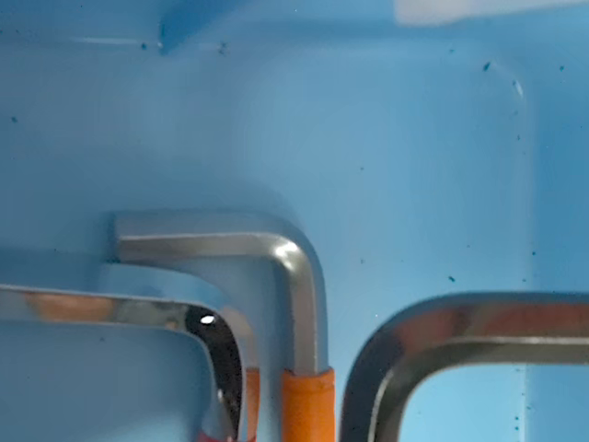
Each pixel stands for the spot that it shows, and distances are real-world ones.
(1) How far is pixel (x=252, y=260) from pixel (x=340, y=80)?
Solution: They're about 0.040 m apart.
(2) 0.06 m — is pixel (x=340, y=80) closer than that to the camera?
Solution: Nope
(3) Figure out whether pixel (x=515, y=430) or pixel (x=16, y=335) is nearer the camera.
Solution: That's pixel (x=16, y=335).
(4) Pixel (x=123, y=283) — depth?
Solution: I'd estimate 0.113 m.
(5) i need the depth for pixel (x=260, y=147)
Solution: The depth is 0.126 m.
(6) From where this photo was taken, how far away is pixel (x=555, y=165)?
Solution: The camera is 0.153 m from pixel (x=555, y=165).
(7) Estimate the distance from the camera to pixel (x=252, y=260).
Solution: About 0.126 m.
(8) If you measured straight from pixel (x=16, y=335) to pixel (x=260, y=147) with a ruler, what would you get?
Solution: About 0.054 m apart.
